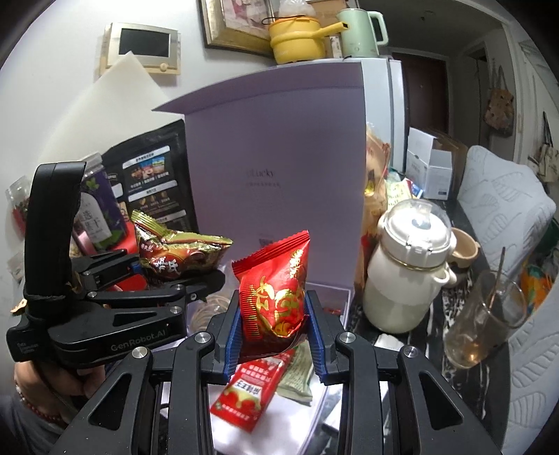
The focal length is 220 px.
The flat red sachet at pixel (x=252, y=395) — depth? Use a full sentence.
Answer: Judging by eye, the flat red sachet at pixel (x=252, y=395) is 187mm from the camera.
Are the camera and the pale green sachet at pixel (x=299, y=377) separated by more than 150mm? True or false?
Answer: true
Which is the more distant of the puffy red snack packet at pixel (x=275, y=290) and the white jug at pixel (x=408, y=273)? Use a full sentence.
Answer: Comparing how far the puffy red snack packet at pixel (x=275, y=290) and the white jug at pixel (x=408, y=273) are from the camera, the farther is the white jug.
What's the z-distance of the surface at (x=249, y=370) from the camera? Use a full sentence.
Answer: Along the camera's viewing axis, the surface at (x=249, y=370) is 216mm out.
